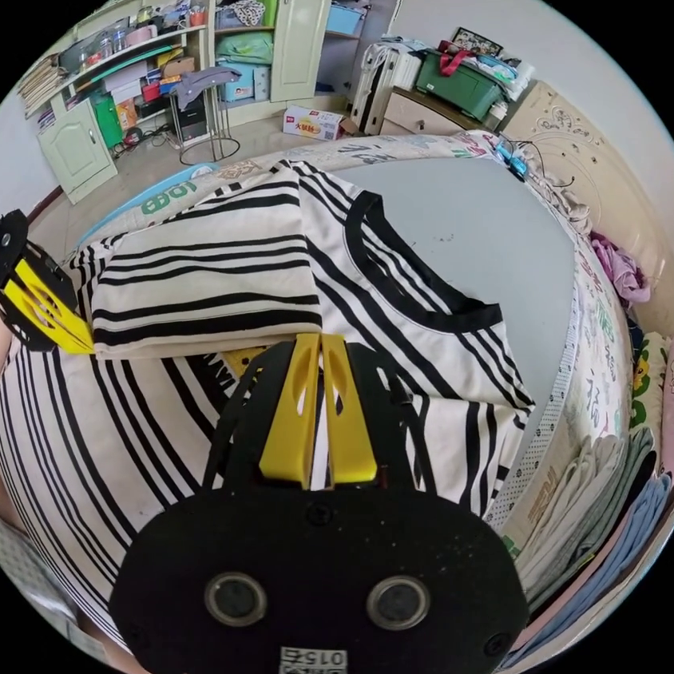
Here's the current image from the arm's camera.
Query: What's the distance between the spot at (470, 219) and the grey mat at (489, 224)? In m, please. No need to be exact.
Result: 0.07m
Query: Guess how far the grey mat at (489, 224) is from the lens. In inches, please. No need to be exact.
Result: 15in
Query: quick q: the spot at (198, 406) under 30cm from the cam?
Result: yes
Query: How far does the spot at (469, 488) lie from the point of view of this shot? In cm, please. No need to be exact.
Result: 18cm
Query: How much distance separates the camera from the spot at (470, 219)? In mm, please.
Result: 368mm
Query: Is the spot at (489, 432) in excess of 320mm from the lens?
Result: no
